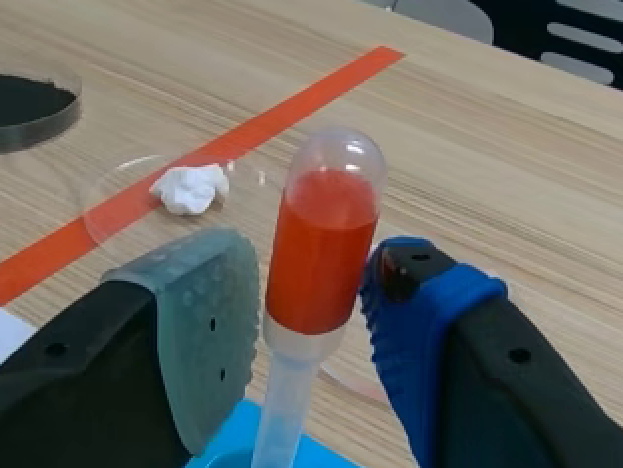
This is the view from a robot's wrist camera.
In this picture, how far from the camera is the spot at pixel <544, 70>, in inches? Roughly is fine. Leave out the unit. 21
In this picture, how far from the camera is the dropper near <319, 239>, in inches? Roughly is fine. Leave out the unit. 4
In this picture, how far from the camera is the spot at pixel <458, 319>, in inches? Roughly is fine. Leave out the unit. 3
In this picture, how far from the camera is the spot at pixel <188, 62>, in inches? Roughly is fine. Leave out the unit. 19
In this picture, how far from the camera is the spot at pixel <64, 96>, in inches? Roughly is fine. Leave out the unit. 17
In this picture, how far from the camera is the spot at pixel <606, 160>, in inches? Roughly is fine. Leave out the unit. 17
